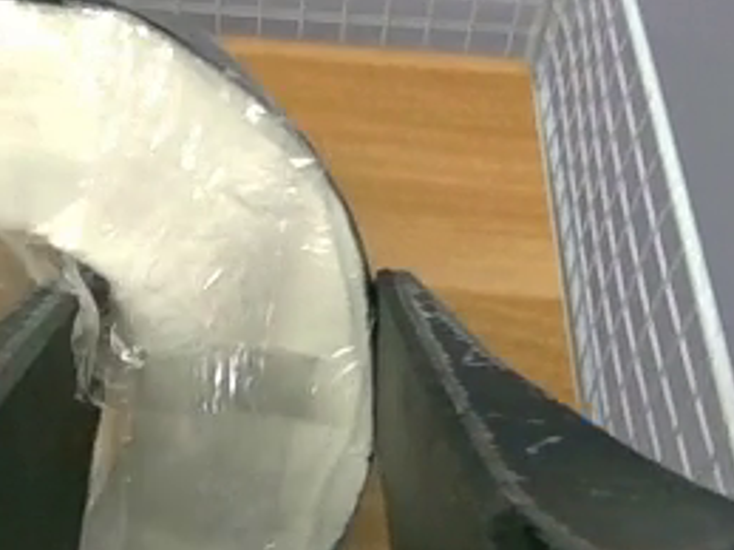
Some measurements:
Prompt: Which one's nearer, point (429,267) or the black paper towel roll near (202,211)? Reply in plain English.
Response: From the camera's viewpoint, the closer of point (429,267) and the black paper towel roll near (202,211) is the black paper towel roll near (202,211).

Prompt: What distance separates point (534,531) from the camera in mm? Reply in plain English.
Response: Point (534,531) is at a depth of 69 mm.

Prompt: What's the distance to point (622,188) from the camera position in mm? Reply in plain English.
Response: The distance from the camera to point (622,188) is 256 mm.

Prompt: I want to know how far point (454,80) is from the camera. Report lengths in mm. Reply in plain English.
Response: From the lens, point (454,80) is about 339 mm away.

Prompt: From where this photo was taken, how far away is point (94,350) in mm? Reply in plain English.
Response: Measured from the camera, point (94,350) is 127 mm away.

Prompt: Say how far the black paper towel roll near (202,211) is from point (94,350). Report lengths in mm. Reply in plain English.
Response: The actual distance between the black paper towel roll near (202,211) and point (94,350) is close to 20 mm.

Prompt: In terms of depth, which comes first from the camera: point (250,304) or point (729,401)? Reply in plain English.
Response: The nearer to the camera, of point (250,304) and point (729,401), is point (250,304).

